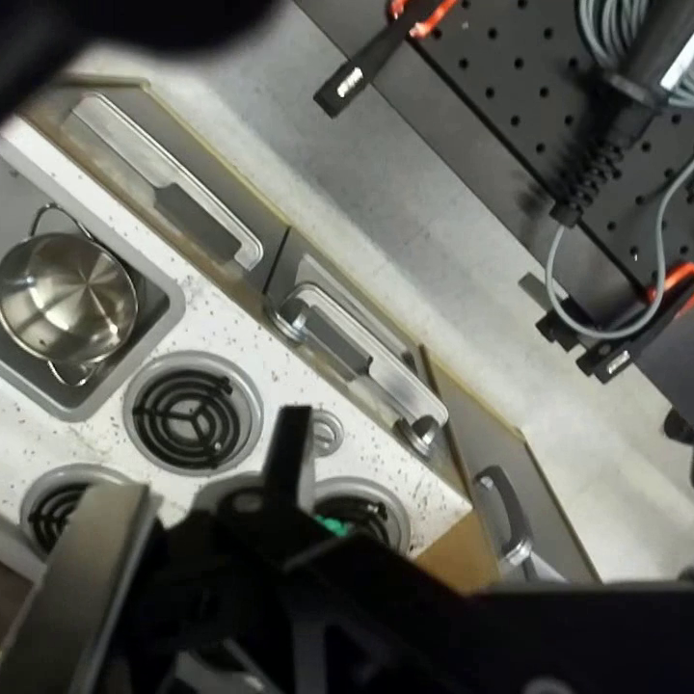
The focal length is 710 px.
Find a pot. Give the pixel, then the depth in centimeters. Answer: [65, 301], 64.9 centimetres
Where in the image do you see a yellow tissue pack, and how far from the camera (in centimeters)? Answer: not visible
